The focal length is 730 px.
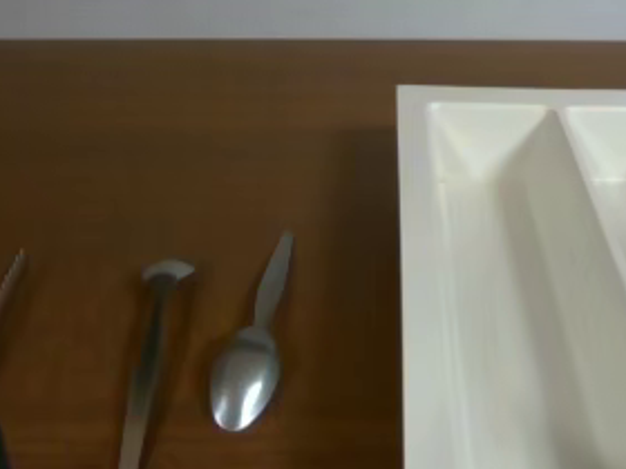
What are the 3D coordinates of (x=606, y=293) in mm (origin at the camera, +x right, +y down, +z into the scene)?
(126, 25, 305)

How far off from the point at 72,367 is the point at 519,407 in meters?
0.196

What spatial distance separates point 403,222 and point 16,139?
0.293 m

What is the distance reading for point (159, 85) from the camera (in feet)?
1.792

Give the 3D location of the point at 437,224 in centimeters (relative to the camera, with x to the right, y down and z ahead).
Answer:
(5.7, -0.5, 33.2)

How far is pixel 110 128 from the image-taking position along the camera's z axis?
0.499 metres

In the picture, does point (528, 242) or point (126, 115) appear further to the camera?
point (126, 115)

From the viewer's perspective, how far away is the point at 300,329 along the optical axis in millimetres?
344

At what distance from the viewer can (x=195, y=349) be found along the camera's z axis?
336mm

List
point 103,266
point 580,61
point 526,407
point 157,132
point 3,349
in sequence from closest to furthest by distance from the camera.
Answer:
point 526,407, point 3,349, point 103,266, point 157,132, point 580,61

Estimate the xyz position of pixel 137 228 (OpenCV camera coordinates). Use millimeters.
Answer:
(-96, -4, 409)

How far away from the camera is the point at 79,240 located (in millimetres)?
404

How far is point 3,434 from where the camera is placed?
30.5 centimetres

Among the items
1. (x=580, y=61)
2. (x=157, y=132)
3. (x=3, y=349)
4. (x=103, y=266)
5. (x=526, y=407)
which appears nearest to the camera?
(x=526, y=407)

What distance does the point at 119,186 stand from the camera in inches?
17.41

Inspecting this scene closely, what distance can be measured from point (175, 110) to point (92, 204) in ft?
0.379

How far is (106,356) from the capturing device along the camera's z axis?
1.103 feet

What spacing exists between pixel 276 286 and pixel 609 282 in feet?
0.515

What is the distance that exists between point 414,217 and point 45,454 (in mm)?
182

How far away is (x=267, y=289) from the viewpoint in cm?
36.4

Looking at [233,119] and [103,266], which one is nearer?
[103,266]

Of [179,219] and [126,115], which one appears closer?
[179,219]

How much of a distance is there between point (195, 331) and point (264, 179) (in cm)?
12.9
